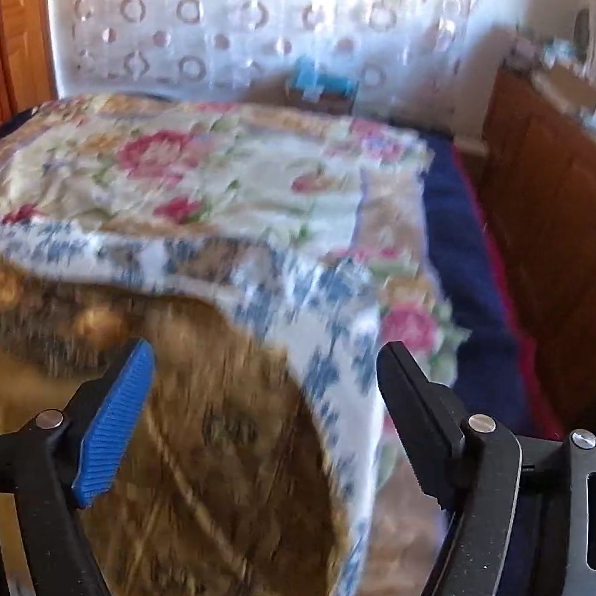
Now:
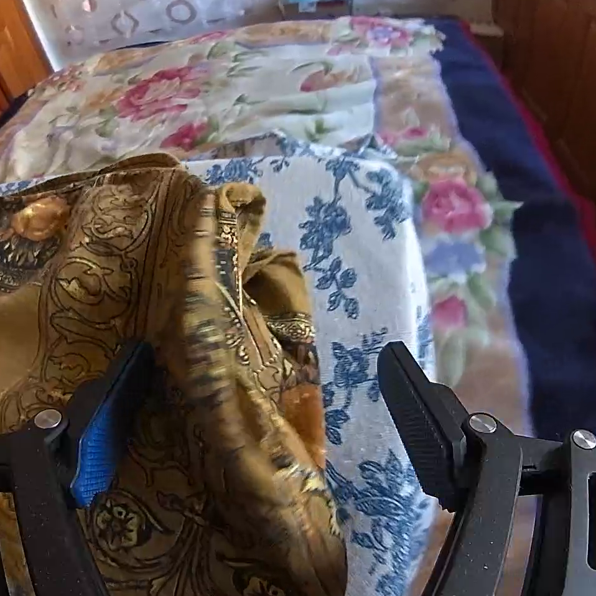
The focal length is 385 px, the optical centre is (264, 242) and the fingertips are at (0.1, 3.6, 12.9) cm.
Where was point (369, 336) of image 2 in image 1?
[343, 458]
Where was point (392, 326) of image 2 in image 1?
[358, 456]
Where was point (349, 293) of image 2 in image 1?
[332, 430]
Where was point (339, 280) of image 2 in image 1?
[327, 420]
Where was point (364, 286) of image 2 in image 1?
[343, 427]
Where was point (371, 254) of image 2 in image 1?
[352, 404]
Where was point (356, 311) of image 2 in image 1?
[334, 443]
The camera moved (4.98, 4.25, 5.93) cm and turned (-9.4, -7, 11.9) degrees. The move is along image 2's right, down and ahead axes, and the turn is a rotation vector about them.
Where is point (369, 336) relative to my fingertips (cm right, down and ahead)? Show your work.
In image 1: (343, 458)
Lens distortion: too large to triangulate
Estimated depth: about 13.8 cm
Right of the camera: about 4.0 cm
Down from the camera: about 3.5 cm
Offset = (right, down, depth) - fingertips = (4.0, 3.5, 13.8) - (0.1, 3.6, 12.9) = (3.9, -0.1, 0.9) cm
Between the fingers? maybe
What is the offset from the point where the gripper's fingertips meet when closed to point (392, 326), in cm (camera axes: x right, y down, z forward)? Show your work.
In image 1: (358, 456)
Lens distortion: too large to triangulate
Estimated depth: about 13.9 cm
Right of the camera: about 4.9 cm
Down from the camera: about 3.2 cm
Offset = (right, down, depth) - fingertips = (4.9, 3.2, 13.9) - (0.1, 3.6, 12.9) = (4.8, -0.4, 1.0) cm
Between the fingers? maybe
